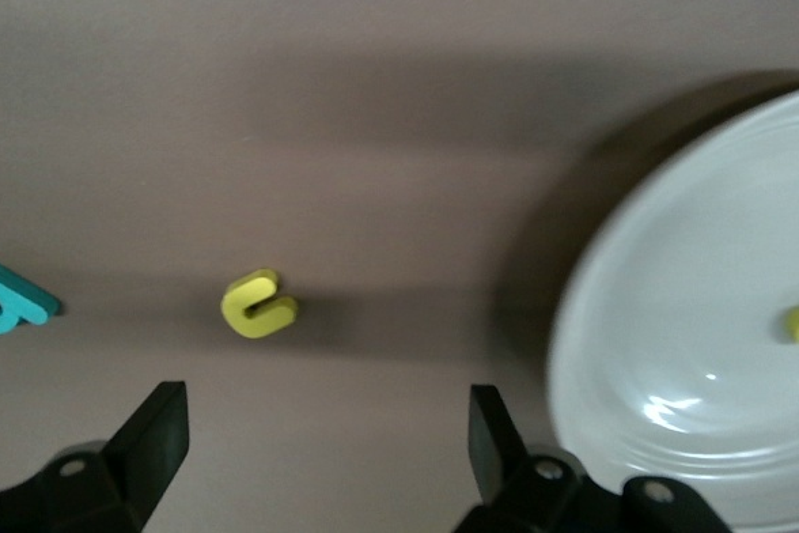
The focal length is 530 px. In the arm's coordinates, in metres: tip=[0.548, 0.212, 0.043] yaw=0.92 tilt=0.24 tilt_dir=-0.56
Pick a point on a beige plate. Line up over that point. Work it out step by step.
Beige plate: at (690, 343)
Where the gripper would land: (336, 316)
Gap right in the picture ≈ 0.145 m
Gap up in the picture ≈ -0.014 m
Picture right, in the arm's axes = (cos(yaw), sin(yaw)) = (cos(0.92), sin(0.92)) = (0.606, 0.796)
Picture up, in the arm's axes = (-sin(yaw), cos(yaw)) = (-0.796, 0.606)
Move = gap right × picture right + gap up × picture up = 0.145 × (0.606, 0.796) + (-0.014) × (-0.796, 0.606) = (0.099, 0.107) m
Target = tip + move = (0.548, 0.212) + (0.099, 0.107) = (0.647, 0.319) m
Length of the move = √(0.099² + 0.107²) = 0.146 m
Lined up to begin with (within 0.02 m)? 0.146 ≥ 0.02, so no
